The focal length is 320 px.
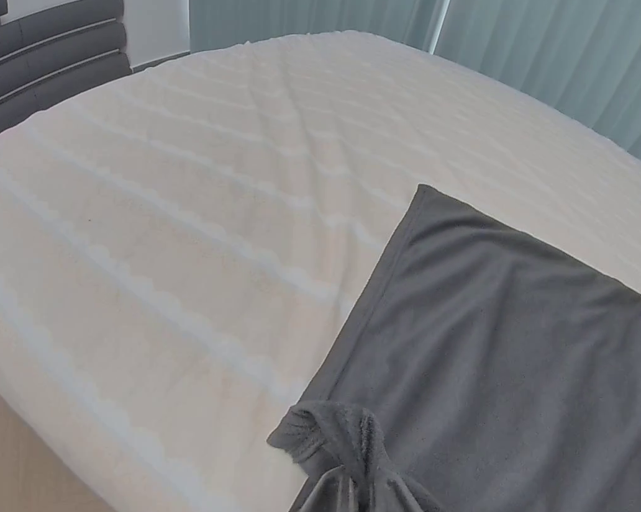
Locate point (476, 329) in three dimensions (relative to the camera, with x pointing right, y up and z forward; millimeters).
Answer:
(119, -55, 224)

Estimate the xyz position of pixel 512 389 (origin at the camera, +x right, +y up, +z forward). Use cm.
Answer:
(13.5, -9.2, 19.0)

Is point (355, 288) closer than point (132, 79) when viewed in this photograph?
Yes

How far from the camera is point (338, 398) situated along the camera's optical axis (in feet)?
0.587

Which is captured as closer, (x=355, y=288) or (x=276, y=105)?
(x=355, y=288)

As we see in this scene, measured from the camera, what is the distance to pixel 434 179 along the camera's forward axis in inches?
15.18

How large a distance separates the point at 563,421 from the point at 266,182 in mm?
339

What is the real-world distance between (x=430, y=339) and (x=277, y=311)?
4.36 inches

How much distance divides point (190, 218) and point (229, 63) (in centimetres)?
50.8

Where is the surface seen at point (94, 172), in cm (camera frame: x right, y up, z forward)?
(-24.9, 9.8, 32.2)

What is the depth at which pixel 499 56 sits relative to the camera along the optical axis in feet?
4.060

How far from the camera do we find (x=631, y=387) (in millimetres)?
196

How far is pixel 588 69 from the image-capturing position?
3.422 ft

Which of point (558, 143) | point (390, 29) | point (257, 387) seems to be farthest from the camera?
point (390, 29)

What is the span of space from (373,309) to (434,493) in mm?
130

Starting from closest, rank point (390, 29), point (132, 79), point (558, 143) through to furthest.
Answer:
point (132, 79), point (558, 143), point (390, 29)

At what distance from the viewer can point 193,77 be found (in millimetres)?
549

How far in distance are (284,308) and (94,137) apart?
0.369 metres

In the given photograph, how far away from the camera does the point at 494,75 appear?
51.14 inches

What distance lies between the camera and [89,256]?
0.239m

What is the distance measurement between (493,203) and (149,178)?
395 mm

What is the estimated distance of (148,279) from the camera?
9.05 inches

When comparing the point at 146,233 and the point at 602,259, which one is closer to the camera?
the point at 146,233
